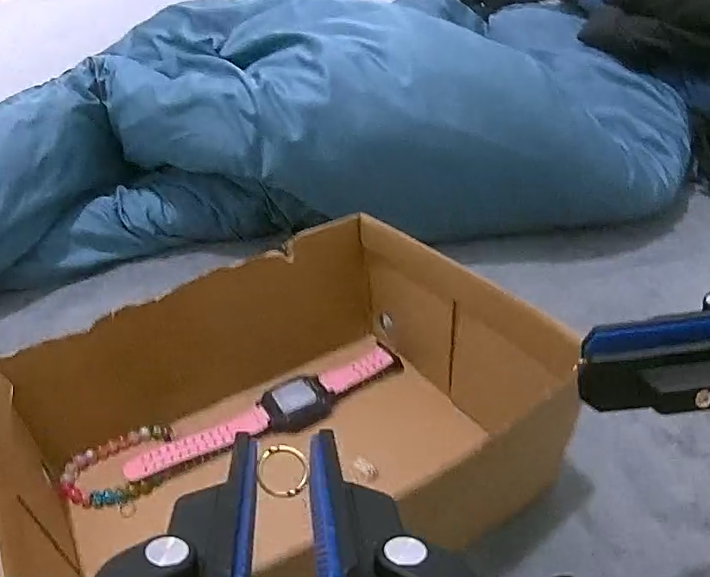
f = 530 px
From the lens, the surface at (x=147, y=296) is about fifty-four centimetres away.
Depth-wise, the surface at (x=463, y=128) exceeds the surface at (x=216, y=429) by eleven centimetres.
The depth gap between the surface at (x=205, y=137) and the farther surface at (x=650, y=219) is eleven centimetres.
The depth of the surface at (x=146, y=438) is thirty-six centimetres.
